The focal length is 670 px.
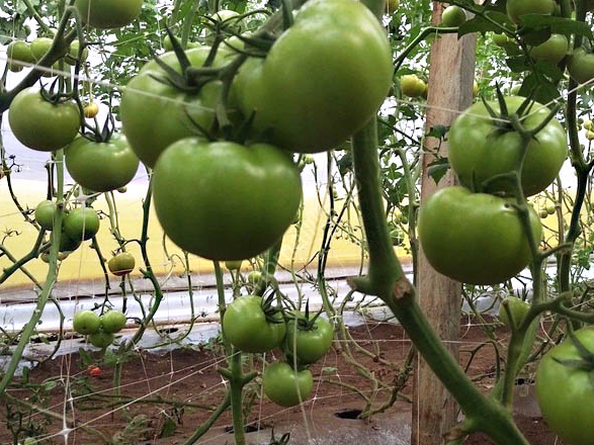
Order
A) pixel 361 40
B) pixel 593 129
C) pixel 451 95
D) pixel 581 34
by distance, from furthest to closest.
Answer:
pixel 593 129 → pixel 451 95 → pixel 581 34 → pixel 361 40

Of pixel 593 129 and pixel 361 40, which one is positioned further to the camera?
pixel 593 129

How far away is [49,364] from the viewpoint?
9.28 feet

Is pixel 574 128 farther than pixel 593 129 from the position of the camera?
No

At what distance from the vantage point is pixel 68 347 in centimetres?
301

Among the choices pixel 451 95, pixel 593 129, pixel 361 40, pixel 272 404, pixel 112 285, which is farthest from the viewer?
pixel 112 285

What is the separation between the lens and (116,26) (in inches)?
28.9

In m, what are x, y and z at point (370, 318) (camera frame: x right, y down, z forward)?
(0.40, 0.52, 3.68)

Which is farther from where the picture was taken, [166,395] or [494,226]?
[166,395]

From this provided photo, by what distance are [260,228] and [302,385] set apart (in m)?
0.83

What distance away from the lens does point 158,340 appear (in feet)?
10.3

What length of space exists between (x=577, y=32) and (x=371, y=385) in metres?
1.95

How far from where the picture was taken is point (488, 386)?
8.20 ft

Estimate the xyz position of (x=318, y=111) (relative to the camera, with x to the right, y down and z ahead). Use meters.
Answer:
(0.01, -0.05, 0.32)

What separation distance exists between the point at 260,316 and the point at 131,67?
179cm

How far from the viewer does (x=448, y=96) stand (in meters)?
1.39

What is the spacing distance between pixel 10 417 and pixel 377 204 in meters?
1.52

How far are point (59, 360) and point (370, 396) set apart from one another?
57.2 inches

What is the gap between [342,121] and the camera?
1.09 ft

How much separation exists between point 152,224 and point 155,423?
1.54 m

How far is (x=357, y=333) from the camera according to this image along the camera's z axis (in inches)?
143

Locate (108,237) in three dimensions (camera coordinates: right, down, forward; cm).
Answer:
(-99, 8, 350)

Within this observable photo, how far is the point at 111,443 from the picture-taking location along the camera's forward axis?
1666 millimetres
